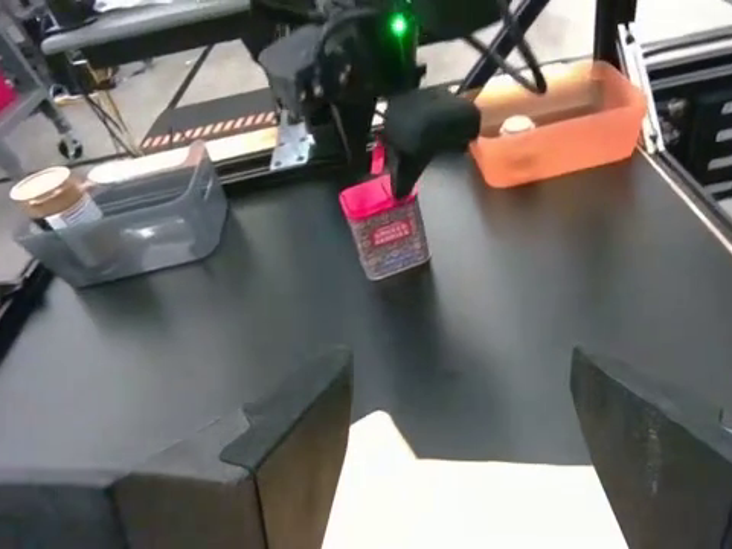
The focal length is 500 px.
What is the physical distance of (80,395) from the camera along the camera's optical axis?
0.470 meters

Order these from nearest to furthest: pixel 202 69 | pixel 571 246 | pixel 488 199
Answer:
pixel 571 246 → pixel 488 199 → pixel 202 69

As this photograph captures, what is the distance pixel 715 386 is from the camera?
31.7 cm

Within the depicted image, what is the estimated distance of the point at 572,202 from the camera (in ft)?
1.622

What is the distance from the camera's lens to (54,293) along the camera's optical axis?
601 mm

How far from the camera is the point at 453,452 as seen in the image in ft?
1.101

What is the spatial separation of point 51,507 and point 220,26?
975 millimetres

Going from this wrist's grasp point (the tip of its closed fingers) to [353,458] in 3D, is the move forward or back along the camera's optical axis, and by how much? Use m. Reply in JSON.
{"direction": "forward", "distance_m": 0.218}

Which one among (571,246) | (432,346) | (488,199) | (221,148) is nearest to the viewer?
(432,346)

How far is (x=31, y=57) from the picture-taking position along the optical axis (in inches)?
124.32

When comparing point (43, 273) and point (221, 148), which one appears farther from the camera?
point (221, 148)

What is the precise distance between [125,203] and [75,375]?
0.221 m

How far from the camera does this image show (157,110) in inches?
132.97

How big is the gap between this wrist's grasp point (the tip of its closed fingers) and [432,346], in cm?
30.2

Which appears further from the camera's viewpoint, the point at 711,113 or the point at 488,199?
the point at 711,113

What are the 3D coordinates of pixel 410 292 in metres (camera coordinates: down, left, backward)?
(0.016, -0.043, -0.458)

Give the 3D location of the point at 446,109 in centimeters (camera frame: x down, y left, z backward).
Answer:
(-10.7, -5.2, -31.7)

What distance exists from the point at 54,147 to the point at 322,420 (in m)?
3.757

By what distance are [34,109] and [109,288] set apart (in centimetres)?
295.6

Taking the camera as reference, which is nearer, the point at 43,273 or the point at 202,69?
the point at 43,273

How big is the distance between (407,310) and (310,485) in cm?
36.8

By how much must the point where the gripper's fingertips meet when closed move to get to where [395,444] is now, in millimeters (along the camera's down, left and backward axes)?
(96, 1, -229)

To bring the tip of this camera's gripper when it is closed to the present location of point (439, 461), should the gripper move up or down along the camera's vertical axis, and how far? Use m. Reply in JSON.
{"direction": "down", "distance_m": 0.100}

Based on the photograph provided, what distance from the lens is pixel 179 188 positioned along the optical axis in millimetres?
612

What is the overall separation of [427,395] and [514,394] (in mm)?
65

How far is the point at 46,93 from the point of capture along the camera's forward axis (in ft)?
9.920

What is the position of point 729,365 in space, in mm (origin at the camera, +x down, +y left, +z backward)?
(65, -261, -325)
